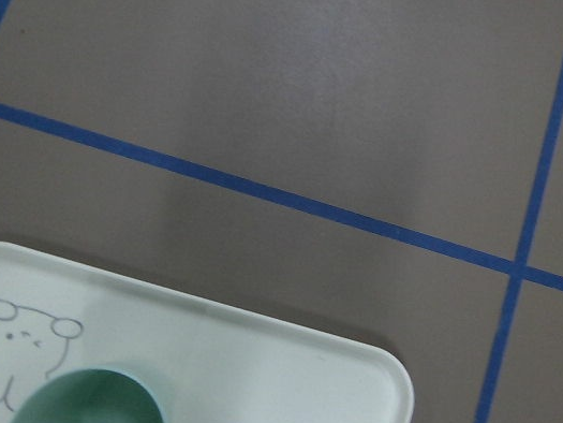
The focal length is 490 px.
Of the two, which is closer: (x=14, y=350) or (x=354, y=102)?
(x=14, y=350)

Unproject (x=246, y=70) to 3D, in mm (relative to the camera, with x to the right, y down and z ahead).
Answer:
(-25, -99, 351)

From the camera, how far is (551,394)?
33.9 centimetres

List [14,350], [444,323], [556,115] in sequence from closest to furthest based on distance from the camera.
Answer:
1. [14,350]
2. [444,323]
3. [556,115]

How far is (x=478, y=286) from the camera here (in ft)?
1.131

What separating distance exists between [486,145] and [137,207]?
251 mm

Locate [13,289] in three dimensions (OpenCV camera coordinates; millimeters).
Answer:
(-168, 49, 314)

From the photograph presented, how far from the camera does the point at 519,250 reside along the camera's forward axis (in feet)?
1.151

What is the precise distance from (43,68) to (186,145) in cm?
10.8

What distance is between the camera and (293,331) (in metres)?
0.325

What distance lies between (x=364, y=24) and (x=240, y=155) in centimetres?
13.4

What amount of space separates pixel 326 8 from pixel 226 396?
280mm

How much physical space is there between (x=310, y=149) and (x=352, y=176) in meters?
0.035

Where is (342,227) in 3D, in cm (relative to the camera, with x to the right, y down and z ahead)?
(4.2, 1.1, 34.2)

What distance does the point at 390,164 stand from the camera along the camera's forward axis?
1.152ft

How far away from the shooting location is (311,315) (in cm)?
33.2

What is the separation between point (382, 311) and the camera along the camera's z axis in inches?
13.24

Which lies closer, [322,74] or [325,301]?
[325,301]

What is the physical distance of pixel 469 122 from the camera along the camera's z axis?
1.183ft

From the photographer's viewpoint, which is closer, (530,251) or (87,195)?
(87,195)

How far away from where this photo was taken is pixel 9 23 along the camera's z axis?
0.341 m

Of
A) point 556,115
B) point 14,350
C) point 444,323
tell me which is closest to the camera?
point 14,350

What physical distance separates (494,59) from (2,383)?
403 millimetres
